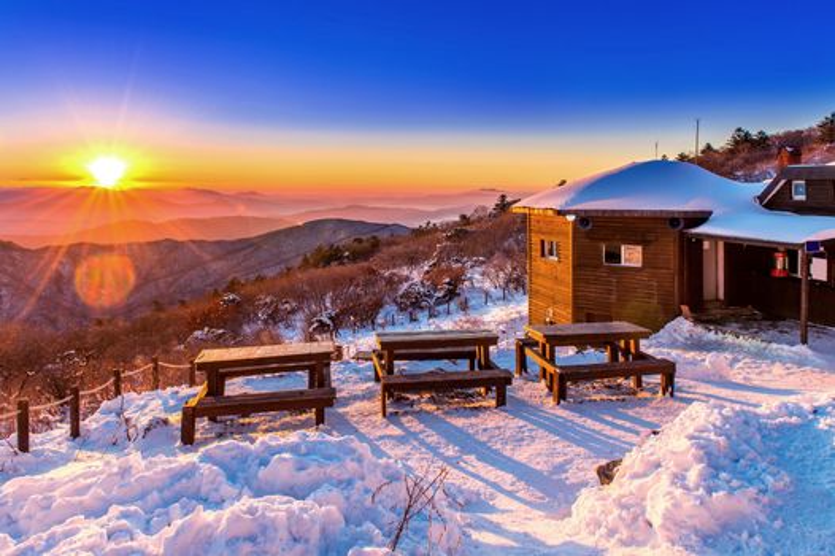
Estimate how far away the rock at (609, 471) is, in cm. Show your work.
Endpoints: (621, 458), (600, 484)
Real span ≈ 31.9 cm
Apparent span = sqrt((621 - 600)^2 + (484 - 458)^2) = 33 px
Focal length ≈ 580 px
Depth = focal length * real span / apparent span = 580 * 31.9 / 33 = 560.7 cm
